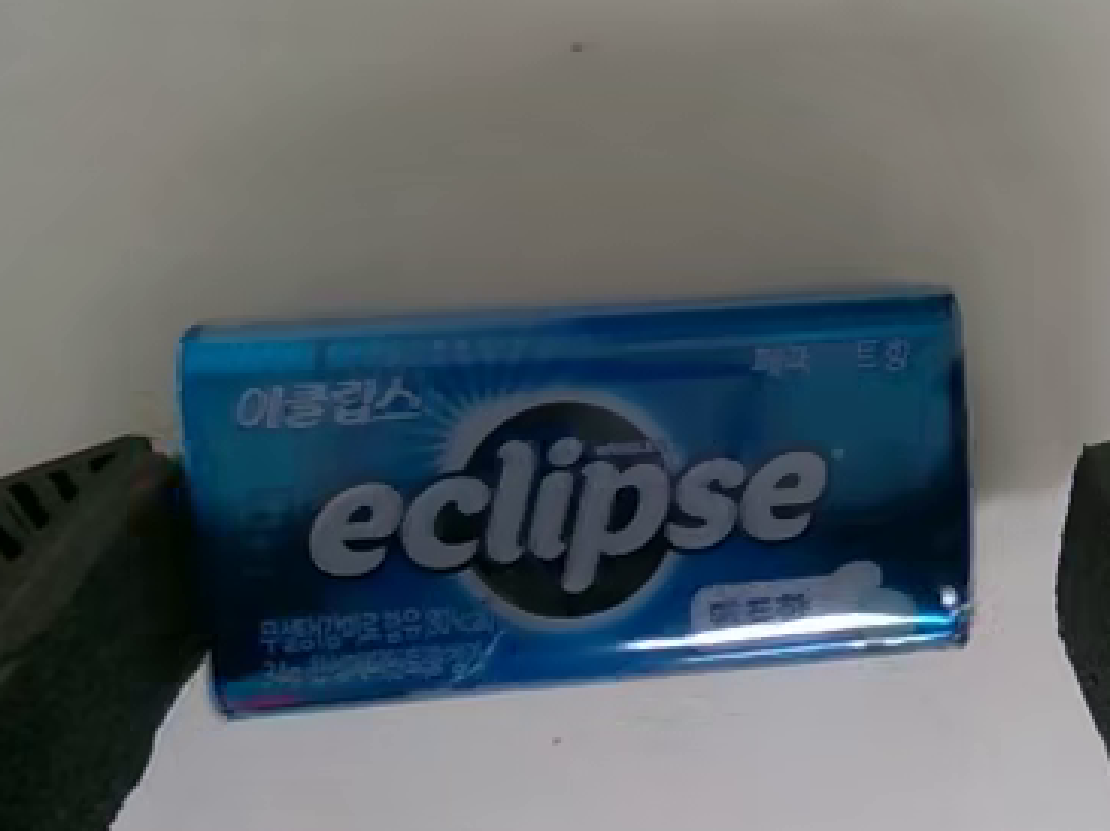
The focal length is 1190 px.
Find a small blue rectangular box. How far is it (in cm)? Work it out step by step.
Location: (486, 498)
Edges: (195, 520), (967, 481)
Span in the image = √((967 - 195)² + (520 - 481)²) = 773 px
True span ≈ 7.0 cm
Distance from the camera = focal length · true span / span in the image = 1190 · 7.0 / 773 = 10.8 cm
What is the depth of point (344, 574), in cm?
10.5
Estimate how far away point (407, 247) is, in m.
0.120
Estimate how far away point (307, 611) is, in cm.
10.5
